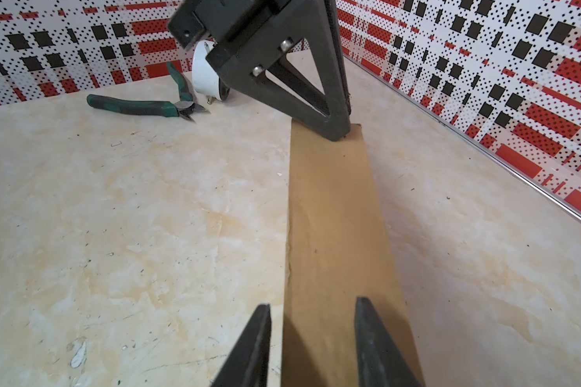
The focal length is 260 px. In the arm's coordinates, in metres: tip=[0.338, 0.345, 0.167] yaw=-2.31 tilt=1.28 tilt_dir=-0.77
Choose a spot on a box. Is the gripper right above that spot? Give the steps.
Box: at (330, 226)
Spot straight below the gripper: (305, 323)
Offset right in the picture ≈ 0.013 m
Offset up in the picture ≈ 0.041 m
Picture right, in the arm's axes = (cos(yaw), sin(yaw)) = (cos(-2.31), sin(-2.31)) = (-0.674, -0.739)
Picture up, in the arm's axes = (-sin(yaw), cos(yaw)) = (0.739, -0.674)
Move = offset right * picture right + offset up * picture up = 0.013 * (-0.674, -0.739) + 0.041 * (0.739, -0.674) = (0.022, -0.037) m
Goal = tip + move = (0.338, 0.345) + (0.022, -0.037) = (0.360, 0.308) m
Distance to move = sqrt(0.022^2 + (-0.037)^2) = 0.043 m
Lined up (within 0.02 m)? 0.043 >= 0.02, so no
